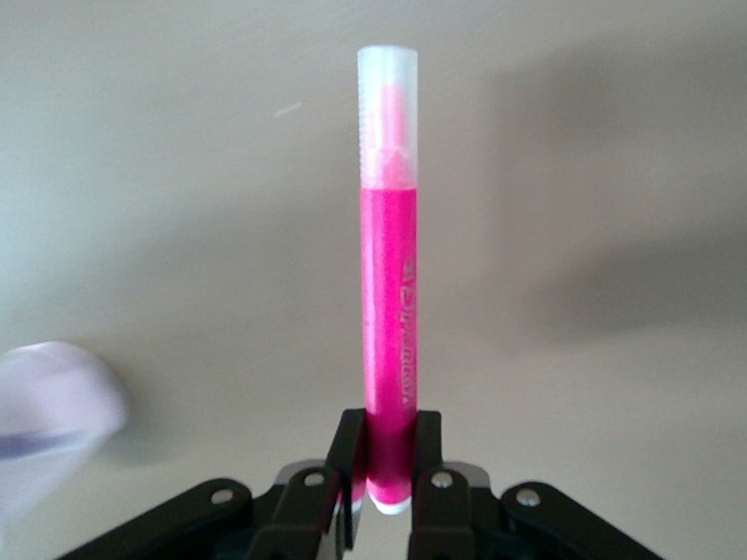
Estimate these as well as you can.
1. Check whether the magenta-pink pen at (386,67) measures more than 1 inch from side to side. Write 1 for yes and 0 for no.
0
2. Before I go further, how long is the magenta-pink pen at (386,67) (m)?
0.127 metres.
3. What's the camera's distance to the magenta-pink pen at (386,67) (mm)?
124 millimetres.
